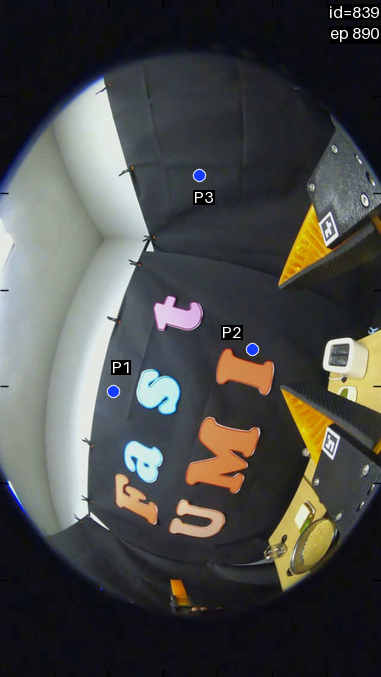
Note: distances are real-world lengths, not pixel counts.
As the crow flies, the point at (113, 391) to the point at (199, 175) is 102.4 cm.
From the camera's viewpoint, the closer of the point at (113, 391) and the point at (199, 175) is the point at (199, 175).
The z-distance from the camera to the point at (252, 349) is 74.6 cm.
